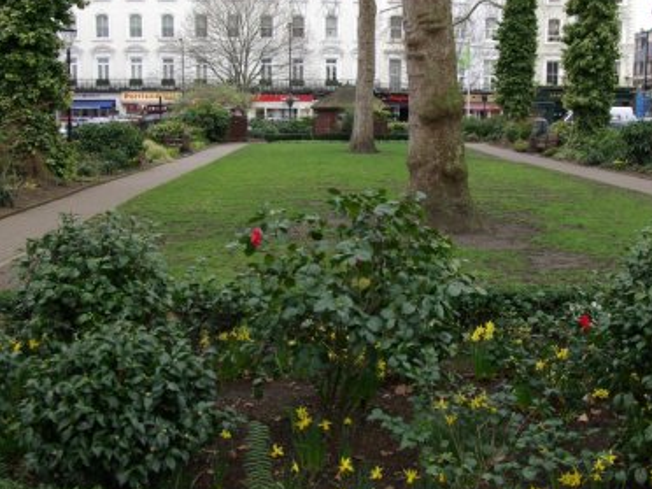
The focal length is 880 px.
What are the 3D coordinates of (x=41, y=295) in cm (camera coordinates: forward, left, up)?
(472, 147, -26)

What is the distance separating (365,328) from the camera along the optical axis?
12.8 feet

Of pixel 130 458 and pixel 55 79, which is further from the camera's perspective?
pixel 55 79

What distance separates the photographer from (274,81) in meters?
75.0

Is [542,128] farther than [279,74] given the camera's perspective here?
No

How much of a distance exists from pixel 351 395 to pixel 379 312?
0.63 meters

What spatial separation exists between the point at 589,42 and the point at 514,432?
2631 centimetres

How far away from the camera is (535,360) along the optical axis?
484 centimetres

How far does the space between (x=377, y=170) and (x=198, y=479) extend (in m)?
19.4

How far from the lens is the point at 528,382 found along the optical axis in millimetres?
4649

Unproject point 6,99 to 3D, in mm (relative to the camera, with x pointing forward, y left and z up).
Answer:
(18356, 6470, 2962)

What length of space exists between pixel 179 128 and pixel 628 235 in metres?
27.0

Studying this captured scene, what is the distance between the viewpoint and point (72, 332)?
4.79 m

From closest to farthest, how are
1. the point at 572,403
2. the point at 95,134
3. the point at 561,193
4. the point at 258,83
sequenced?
the point at 572,403, the point at 561,193, the point at 95,134, the point at 258,83

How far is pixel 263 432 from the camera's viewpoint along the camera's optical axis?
4.18 meters

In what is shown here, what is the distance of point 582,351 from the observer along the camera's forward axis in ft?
14.6

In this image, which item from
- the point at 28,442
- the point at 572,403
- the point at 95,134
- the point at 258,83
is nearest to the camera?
the point at 28,442

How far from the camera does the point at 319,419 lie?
4.51 meters

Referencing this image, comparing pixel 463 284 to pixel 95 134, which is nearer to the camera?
pixel 463 284

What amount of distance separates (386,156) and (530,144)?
22.0ft

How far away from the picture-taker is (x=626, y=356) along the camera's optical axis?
379cm

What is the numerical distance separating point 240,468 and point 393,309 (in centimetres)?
103

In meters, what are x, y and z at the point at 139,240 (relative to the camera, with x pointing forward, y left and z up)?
(5.03, 1.04, 0.02)
